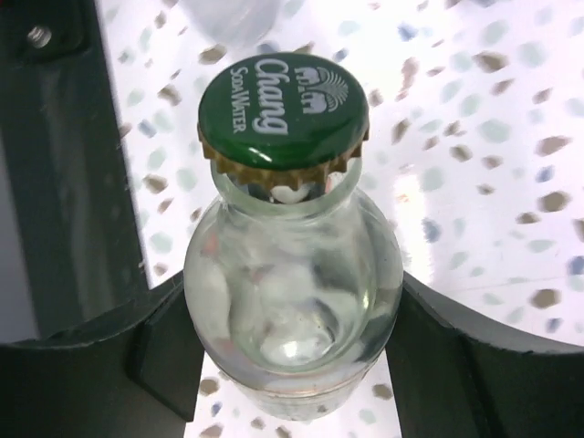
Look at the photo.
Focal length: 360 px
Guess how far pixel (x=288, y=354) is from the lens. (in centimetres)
It's about 9.3cm away.
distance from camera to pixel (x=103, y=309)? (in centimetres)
About 30.7cm from the camera.
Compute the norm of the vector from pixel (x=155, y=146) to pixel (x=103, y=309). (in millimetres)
roughly 147mm
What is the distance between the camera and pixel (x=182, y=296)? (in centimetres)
Maybe 10.5cm.
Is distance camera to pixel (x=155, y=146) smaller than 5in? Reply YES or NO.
NO
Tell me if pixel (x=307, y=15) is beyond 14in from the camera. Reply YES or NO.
NO
